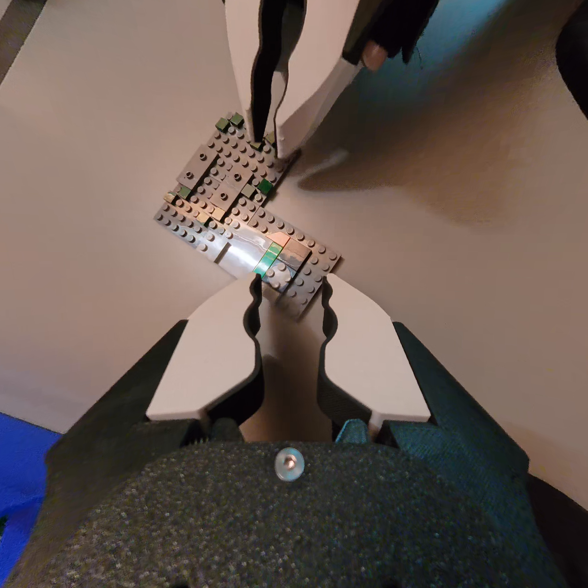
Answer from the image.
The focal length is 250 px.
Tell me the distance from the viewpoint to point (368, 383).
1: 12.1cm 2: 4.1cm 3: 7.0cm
3
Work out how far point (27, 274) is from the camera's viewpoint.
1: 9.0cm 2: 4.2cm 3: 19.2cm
3
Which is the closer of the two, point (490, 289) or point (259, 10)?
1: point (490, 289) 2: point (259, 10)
2
